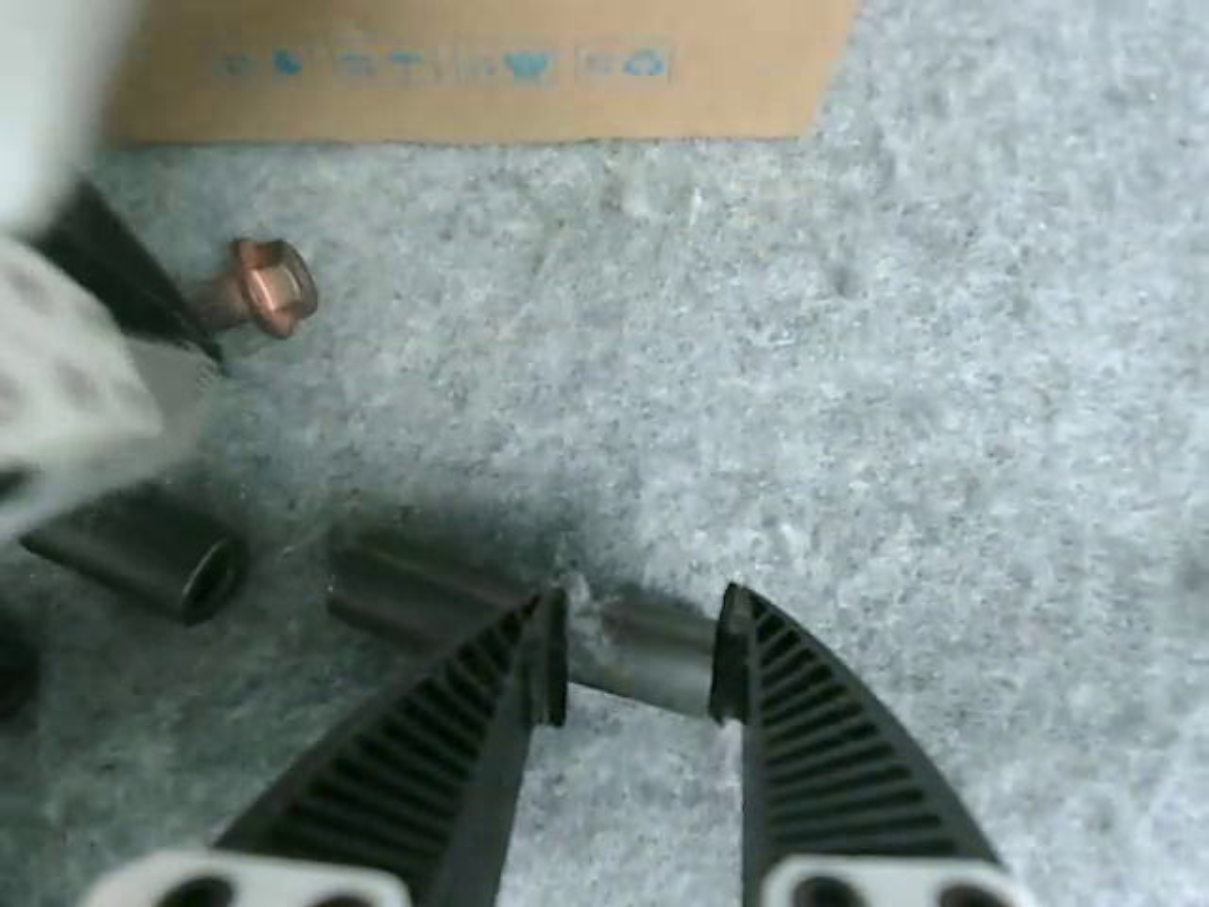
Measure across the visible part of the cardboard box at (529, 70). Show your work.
Real span ≈ 13.4 cm
Edges: (125, 70), (830, 70)
Apparent span = 830 - 125 = 705 px
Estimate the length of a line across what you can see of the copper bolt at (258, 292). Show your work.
Real span ≈ 1.5 cm
Edges: (256, 322), (263, 243)
Apparent span = sqrt((263 - 256)^2 + (322 - 243)^2) = 79 px
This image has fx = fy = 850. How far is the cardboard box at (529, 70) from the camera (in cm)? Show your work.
Depth = focal length * real span / apparent span = 850 * 13.4 / 705 = 16.2 cm
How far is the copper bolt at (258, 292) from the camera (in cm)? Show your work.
Depth = focal length * real span / apparent span = 850 * 1.5 / 79 = 16.1 cm
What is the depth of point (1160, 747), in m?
0.157
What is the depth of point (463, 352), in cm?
17.5
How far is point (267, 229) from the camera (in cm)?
18.1
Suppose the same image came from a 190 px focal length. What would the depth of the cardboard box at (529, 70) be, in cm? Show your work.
Depth = focal length * real span / apparent span = 190 * 13.4 / 705 = 3.6 cm
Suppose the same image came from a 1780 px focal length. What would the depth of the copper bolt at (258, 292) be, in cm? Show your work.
Depth = focal length * real span / apparent span = 1780 * 1.5 / 79 = 33.8 cm
